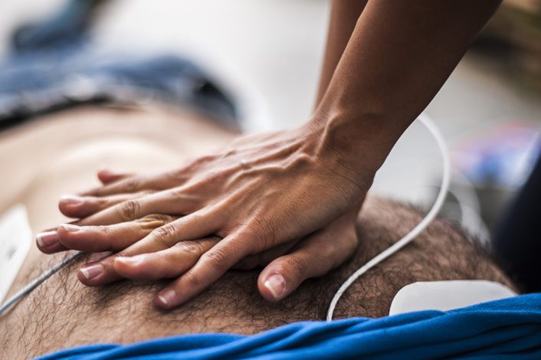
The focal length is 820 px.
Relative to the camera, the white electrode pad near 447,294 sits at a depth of 51 centimeters.
